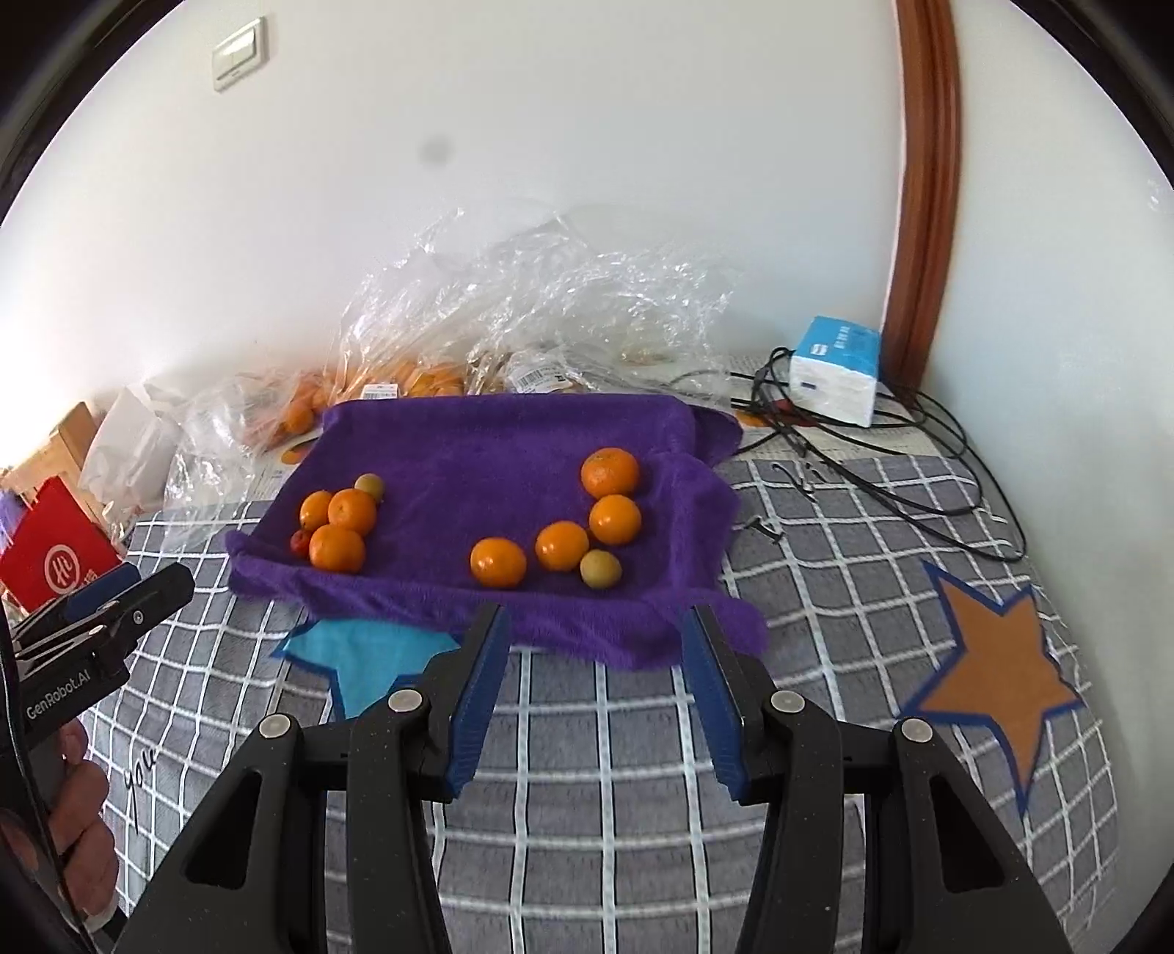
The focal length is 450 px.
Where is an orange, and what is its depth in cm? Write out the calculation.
Location: (560, 544)
Opposite edges: (545, 568), (576, 523)
Apparent span = √((576 - 545)² + (568 - 523)²) = 55 px
Real span ≈ 3.4 cm
Distance = focal length · real span / apparent span = 450 · 3.4 / 55 = 27.8 cm
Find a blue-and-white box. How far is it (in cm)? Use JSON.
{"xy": [837, 356], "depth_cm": 37.5}
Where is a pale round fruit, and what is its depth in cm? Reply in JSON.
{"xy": [601, 571], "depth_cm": 26.6}
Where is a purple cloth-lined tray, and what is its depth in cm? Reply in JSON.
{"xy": [467, 468], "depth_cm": 37.0}
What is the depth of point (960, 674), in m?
0.199
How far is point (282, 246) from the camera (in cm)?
39.3
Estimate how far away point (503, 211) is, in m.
0.406
